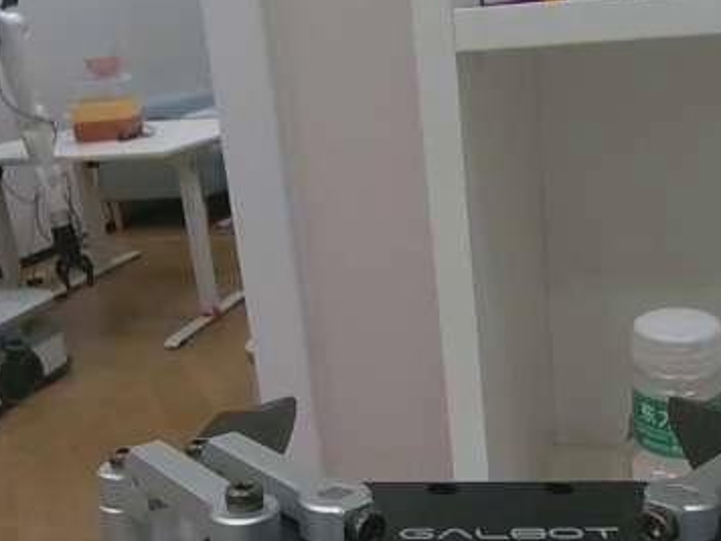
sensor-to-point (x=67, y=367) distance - 2.86 m.
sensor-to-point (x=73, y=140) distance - 3.17 m.
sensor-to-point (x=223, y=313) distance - 3.18 m.
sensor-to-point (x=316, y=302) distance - 0.69 m.
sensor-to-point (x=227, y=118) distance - 0.65 m.
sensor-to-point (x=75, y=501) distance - 2.07 m.
